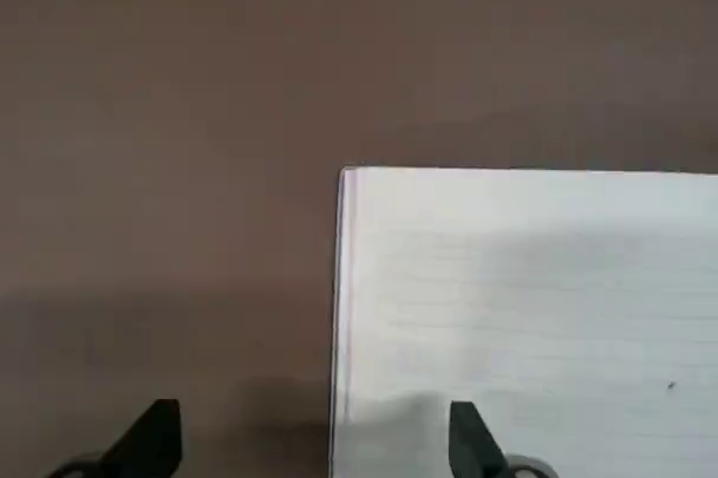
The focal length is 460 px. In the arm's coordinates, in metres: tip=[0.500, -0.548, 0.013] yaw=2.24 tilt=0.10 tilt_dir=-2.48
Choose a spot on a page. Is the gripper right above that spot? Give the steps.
Page: pixel (529, 322)
Going straight down, the gripper lands at: (321, 389)
Gap right in the image ≈ 0.077 m
Gap up in the image ≈ 0.027 m
Image right, in the arm's axes = (cos(yaw), sin(yaw)) = (cos(2.24), sin(2.24)) = (-0.620, 0.784)
Image up, in the arm's axes = (-sin(yaw), cos(yaw)) = (-0.784, -0.620)
Move = gap right × image right + gap up × image up = 0.077 × (-0.620, 0.784) + 0.027 × (-0.784, -0.620) = (-0.069, 0.044) m
Target = tip + move = (0.500, -0.548) + (-0.069, 0.044) = (0.431, -0.504) m
Distance to move = √((-0.069)² + 0.044²) = 0.082 m
Lined up (within 0.02 m)? 0.082 ≥ 0.02, so no
